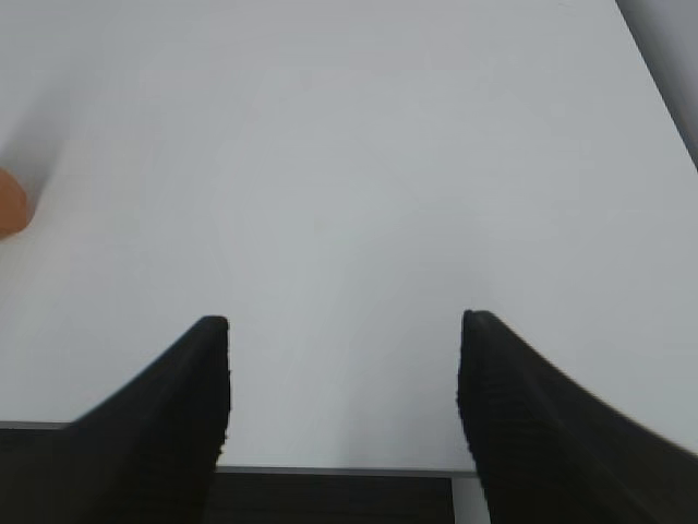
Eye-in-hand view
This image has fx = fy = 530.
- How far does the hand have to reach forward to get level with the bottle at (x=10, y=203), in millimeters? Roughly is fine.
- 298 mm
- Left/right offset of the bottle at (x=10, y=203) with respect to the end effector, in millimeters? Roughly is fine.
- Left by 253 mm
